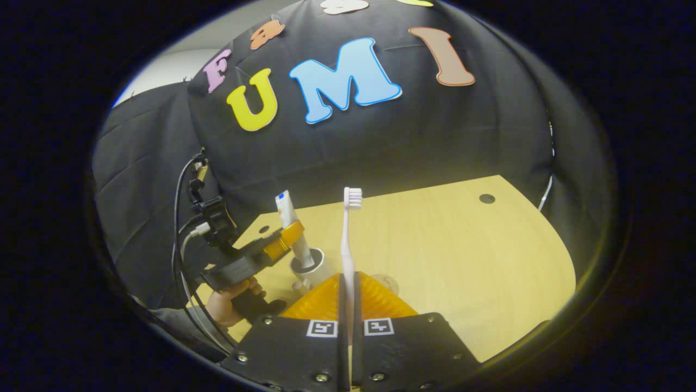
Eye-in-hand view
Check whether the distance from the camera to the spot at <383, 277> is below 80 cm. Yes.
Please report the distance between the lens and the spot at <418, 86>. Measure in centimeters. 39 cm.
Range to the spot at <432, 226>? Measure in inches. 17 in.
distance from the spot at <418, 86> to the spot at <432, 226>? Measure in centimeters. 48 cm.
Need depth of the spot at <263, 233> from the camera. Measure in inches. 26 in.
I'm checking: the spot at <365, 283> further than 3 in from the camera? Yes.
